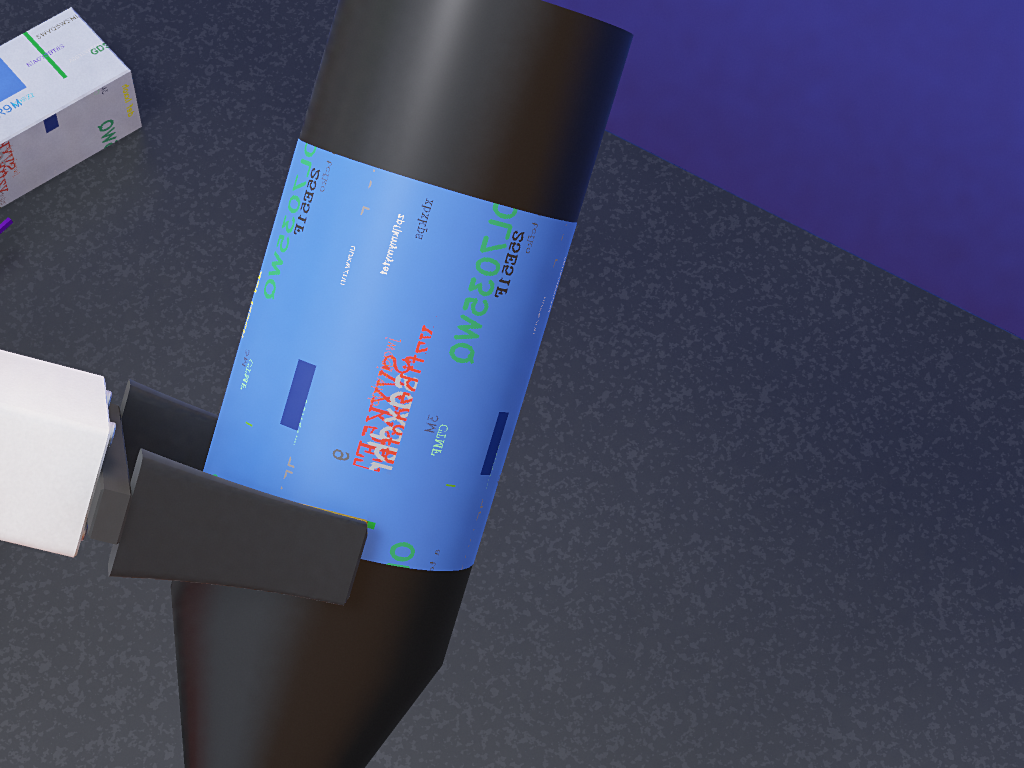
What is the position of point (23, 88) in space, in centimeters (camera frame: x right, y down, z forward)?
(-19.6, -11.8, 88.1)

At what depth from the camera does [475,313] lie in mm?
433

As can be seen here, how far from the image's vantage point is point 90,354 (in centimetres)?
85.6

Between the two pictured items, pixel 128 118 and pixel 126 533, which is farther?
pixel 128 118

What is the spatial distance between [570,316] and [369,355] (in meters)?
0.44

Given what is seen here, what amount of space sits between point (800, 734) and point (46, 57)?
40.4 cm

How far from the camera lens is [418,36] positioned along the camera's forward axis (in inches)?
16.72

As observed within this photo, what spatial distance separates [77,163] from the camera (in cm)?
90.6

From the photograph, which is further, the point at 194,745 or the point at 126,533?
the point at 194,745

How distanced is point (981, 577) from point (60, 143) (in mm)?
402

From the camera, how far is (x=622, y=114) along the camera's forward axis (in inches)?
44.45

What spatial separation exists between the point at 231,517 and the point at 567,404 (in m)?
0.43

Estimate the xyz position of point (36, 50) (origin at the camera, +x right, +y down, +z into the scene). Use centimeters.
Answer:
(-19.3, -13.5, 89.2)

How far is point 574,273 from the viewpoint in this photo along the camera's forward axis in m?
0.88

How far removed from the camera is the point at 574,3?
108.5cm

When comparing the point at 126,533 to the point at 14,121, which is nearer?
the point at 126,533

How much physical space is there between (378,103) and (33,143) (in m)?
0.48

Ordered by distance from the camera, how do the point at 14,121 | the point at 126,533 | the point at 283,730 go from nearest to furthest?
the point at 126,533, the point at 283,730, the point at 14,121

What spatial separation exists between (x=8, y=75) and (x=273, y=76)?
0.371ft

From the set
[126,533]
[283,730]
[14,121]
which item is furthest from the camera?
[14,121]

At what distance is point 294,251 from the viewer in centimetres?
43.9

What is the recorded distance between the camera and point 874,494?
82.6cm

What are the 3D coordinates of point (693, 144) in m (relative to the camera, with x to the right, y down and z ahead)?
(0.092, -0.121, 1.114)
